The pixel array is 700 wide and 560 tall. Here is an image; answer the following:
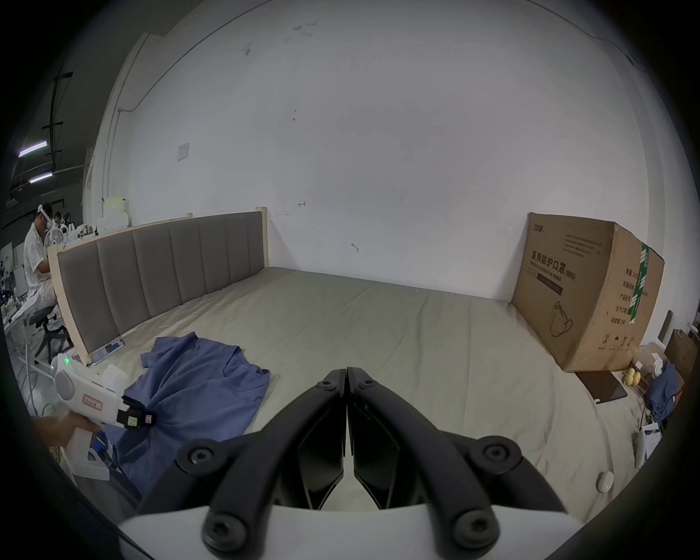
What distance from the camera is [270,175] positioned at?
1.127 m

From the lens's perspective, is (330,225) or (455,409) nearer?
(455,409)

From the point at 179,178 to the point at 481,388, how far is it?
8.210 feet

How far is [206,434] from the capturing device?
0.823ft

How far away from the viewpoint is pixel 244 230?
104.1 cm

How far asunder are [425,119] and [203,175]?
5.432ft

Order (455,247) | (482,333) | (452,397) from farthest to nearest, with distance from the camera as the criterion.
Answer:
1. (455,247)
2. (482,333)
3. (452,397)

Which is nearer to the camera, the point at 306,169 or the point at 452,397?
the point at 452,397

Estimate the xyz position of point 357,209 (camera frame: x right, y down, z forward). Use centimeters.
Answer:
(4.0, -37.3, 105.1)

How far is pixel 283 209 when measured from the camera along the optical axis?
46.21 inches

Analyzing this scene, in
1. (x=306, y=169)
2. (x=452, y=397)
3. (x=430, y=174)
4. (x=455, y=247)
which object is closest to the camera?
(x=452, y=397)

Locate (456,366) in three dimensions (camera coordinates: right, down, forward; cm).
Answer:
(28.8, 23.4, 48.5)

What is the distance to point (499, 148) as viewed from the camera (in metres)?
0.717

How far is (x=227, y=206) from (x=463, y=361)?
1647 millimetres

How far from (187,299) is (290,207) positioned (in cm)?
76.5

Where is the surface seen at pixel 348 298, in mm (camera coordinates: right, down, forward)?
(-6, 75, 888)

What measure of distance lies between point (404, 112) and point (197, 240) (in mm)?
1173

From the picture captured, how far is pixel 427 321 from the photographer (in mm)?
720

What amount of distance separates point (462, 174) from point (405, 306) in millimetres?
701

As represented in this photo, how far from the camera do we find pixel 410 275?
3.527 ft

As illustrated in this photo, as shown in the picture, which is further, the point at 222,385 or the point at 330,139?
the point at 330,139

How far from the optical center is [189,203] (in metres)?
1.414

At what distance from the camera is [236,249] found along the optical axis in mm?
1003
